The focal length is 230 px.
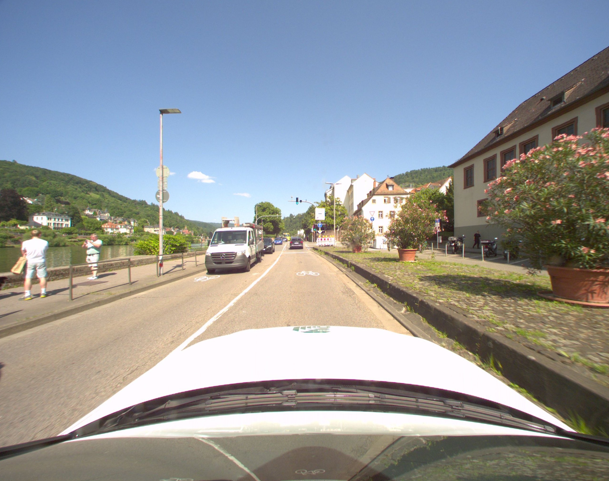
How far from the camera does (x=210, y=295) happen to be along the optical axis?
645 centimetres

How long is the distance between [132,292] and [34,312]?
220cm

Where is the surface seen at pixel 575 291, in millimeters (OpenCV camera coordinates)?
(4449, 831, 3699)

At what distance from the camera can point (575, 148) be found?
12.4ft

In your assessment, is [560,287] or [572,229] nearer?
[572,229]

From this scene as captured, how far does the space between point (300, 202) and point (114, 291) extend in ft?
79.3

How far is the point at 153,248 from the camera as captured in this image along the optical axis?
61.7 ft

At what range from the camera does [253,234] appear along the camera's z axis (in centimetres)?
1357

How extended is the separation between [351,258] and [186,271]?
7.89 m

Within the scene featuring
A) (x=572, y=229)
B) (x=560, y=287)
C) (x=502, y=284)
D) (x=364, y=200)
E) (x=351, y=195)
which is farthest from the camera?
(x=351, y=195)

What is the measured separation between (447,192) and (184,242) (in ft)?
117

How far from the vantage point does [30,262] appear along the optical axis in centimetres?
609

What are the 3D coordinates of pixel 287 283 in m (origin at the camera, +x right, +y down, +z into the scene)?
(-0.57, 1.43, 7.73)

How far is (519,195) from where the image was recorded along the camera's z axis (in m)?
4.19

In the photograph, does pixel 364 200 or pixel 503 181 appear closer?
pixel 503 181

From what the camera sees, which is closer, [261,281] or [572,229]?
[572,229]

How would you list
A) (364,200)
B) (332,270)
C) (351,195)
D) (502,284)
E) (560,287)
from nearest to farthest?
(560,287) < (502,284) < (332,270) < (364,200) < (351,195)

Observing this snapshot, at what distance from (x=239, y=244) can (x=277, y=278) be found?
141 inches

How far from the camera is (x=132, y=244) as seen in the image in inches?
709

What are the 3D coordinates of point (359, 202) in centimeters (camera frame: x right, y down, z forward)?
(1318, -895, 5461)

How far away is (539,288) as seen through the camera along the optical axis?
180 inches

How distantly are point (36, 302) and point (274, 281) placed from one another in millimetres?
6038

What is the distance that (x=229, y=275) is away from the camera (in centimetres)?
1011
